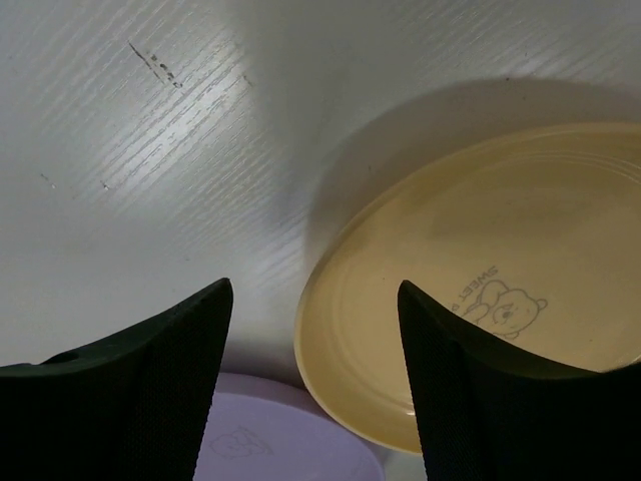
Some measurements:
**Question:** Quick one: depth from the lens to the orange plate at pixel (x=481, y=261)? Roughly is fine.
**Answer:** 0.18 meters or so.

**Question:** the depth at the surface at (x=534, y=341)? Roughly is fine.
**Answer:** It's about 0.21 meters away.

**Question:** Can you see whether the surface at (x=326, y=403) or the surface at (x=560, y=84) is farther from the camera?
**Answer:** the surface at (x=326, y=403)

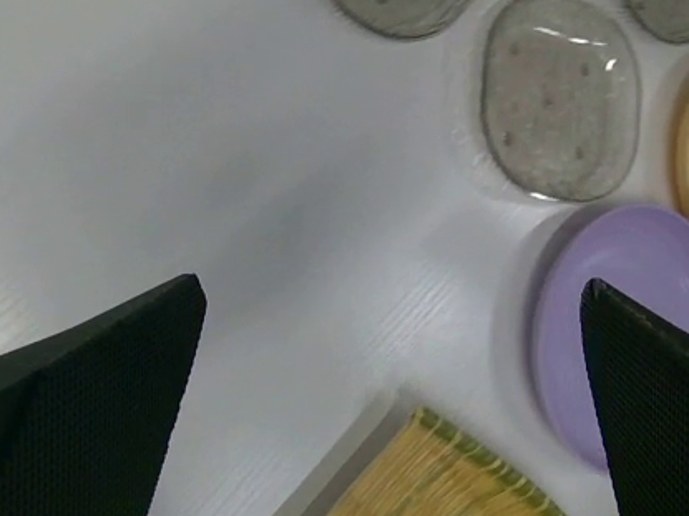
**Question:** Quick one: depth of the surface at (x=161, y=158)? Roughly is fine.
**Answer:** 0.34 meters or so.

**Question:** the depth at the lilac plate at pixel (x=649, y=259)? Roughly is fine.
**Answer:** It's about 0.48 meters away.

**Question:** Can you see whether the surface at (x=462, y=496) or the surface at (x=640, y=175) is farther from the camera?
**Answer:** the surface at (x=640, y=175)

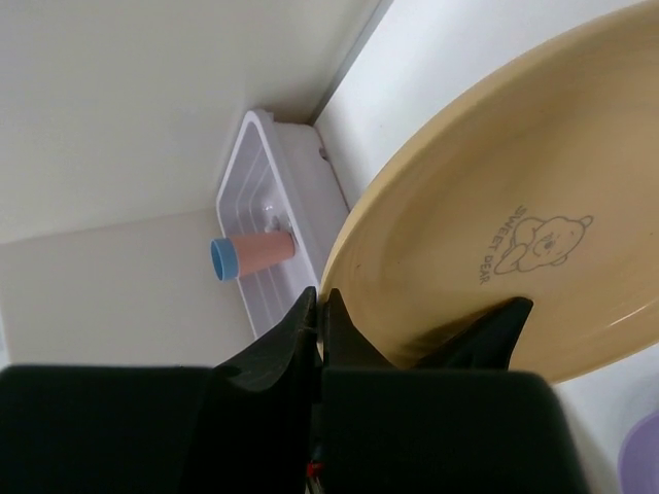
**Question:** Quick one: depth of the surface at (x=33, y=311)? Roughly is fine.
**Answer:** 0.77 meters or so.

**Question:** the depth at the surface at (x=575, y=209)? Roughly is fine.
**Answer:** It's about 0.16 meters away.

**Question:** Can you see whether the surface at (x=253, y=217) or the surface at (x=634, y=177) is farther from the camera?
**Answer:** the surface at (x=253, y=217)

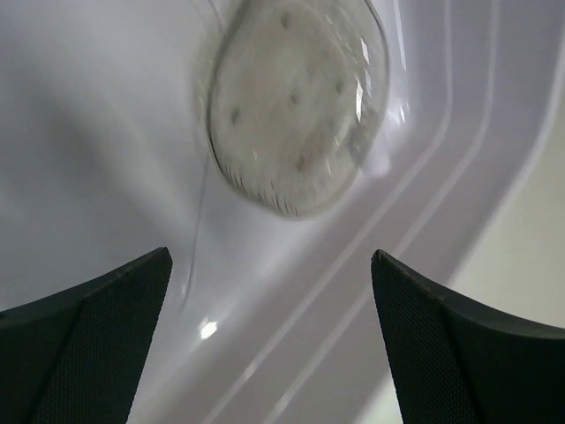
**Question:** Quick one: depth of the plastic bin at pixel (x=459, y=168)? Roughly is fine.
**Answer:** 0.28 meters or so.

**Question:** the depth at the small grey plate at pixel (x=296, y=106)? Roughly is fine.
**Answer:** It's about 0.23 meters away.

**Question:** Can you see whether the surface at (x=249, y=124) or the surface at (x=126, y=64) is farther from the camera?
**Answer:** the surface at (x=249, y=124)

